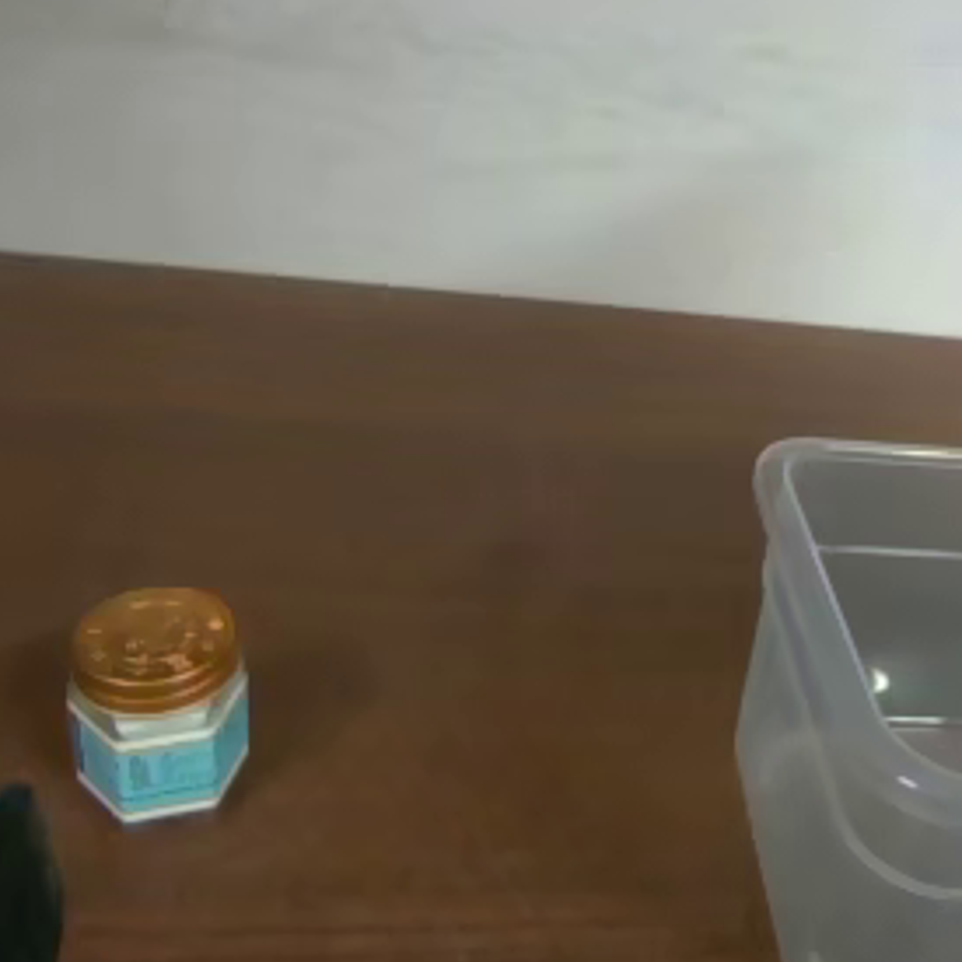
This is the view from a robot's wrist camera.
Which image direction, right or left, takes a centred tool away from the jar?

right

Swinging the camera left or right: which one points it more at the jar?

left

